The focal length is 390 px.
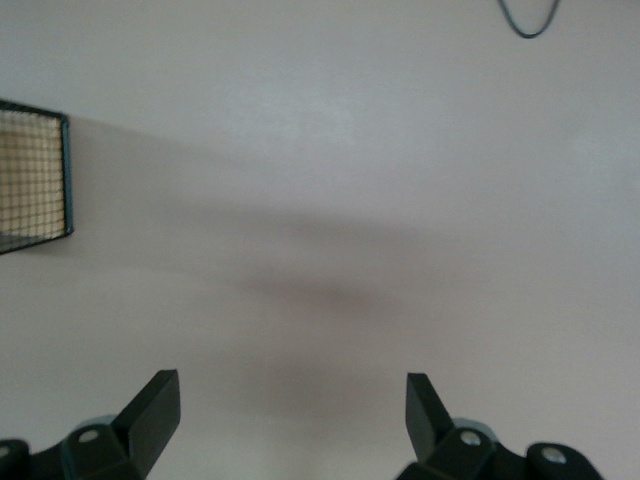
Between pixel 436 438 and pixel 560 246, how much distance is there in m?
0.515

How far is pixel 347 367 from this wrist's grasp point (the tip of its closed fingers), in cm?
42.1

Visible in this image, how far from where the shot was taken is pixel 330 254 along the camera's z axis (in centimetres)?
52.8

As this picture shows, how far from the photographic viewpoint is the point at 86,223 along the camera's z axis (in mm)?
516

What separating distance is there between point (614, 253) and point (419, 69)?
1.221 ft

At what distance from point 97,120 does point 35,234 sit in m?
0.165

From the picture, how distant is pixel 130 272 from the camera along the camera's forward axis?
530 mm

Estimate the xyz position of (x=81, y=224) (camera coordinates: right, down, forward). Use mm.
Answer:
(-324, -23, 516)

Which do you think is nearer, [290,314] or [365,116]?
[365,116]

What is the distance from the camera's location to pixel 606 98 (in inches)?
19.38

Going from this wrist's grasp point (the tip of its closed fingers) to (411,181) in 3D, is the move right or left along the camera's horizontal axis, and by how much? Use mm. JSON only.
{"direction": "right", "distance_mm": 128}

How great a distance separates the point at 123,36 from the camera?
470 mm

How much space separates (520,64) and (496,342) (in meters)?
0.378

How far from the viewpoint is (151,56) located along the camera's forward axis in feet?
1.559

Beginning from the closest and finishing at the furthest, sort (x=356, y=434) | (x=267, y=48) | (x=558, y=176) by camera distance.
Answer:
(x=267, y=48), (x=558, y=176), (x=356, y=434)

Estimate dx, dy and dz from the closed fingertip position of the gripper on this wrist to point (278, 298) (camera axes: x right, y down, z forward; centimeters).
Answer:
(-5.1, 2.0, 37.6)

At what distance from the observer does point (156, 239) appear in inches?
20.54

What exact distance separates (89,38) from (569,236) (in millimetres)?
674

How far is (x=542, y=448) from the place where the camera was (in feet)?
0.321

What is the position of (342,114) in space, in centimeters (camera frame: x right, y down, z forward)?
(2.5, -16.2, 49.1)

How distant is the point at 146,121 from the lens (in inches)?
19.31

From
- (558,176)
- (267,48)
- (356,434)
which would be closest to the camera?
(267,48)

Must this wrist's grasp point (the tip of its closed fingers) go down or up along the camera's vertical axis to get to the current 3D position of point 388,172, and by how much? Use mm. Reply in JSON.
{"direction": "up", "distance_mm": 150}

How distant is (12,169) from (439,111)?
0.542m

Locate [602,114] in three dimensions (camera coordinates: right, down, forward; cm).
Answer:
(36.3, -16.5, 49.6)

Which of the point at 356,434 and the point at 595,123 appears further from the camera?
the point at 356,434

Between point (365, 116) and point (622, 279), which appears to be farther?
point (622, 279)
